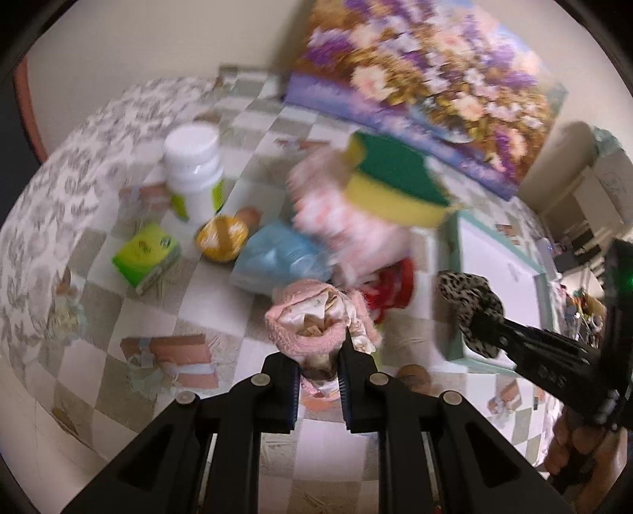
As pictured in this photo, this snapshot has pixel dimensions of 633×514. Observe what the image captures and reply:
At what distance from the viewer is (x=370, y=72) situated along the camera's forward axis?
0.331 metres

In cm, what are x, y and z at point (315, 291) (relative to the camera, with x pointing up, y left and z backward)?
(-0.9, 0.0, -11.0)

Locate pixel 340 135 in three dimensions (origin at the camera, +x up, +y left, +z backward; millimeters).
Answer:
(241, -44, -380)

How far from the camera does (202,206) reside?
0.214 m

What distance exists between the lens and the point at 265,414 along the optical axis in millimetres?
67

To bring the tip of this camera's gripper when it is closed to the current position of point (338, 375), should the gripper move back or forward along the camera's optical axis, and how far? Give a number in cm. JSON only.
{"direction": "back", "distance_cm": 3.3}

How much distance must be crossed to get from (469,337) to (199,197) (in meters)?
0.273

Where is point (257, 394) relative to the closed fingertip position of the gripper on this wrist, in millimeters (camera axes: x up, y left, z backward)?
(-5, 19, 60)

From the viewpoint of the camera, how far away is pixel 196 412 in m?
0.061

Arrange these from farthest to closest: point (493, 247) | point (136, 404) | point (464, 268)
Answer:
1. point (493, 247)
2. point (464, 268)
3. point (136, 404)

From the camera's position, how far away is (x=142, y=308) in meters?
0.190

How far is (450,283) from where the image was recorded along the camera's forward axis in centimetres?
18.4

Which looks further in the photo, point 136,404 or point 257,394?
point 136,404

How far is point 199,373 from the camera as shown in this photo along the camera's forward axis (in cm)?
18.2

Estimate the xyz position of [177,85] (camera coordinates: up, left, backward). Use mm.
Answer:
(450, 332, -383)

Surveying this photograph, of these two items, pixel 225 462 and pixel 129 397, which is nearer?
pixel 225 462

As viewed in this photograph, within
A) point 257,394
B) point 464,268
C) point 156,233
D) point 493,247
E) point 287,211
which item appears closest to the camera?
point 257,394

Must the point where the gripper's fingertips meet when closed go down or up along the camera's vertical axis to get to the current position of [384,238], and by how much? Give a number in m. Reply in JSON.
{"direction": "up", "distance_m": 0.059}

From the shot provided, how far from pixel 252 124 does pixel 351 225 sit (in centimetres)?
31.5

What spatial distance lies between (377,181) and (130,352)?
0.252 meters

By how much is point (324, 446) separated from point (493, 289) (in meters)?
0.332

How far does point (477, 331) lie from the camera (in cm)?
16.4

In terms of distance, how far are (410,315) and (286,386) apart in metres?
0.213

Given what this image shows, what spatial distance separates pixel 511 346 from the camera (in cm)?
12.6

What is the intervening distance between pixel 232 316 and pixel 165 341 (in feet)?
0.230

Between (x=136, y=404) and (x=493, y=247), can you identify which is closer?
(x=136, y=404)

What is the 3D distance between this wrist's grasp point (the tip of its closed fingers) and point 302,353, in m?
0.038
